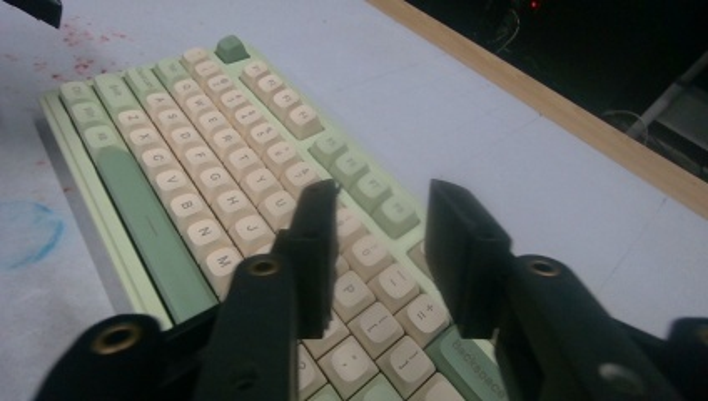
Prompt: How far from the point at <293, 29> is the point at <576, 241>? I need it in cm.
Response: Roughly 31.6 cm.

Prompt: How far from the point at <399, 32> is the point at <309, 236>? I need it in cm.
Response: Roughly 37.9 cm.

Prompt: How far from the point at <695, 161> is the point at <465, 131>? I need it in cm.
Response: Roughly 137.0 cm.

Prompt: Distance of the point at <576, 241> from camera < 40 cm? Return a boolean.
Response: true

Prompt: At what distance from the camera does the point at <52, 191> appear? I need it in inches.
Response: Its depth is about 7.9 in.

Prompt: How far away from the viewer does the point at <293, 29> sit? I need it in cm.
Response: Somewhere near 36.6 cm.

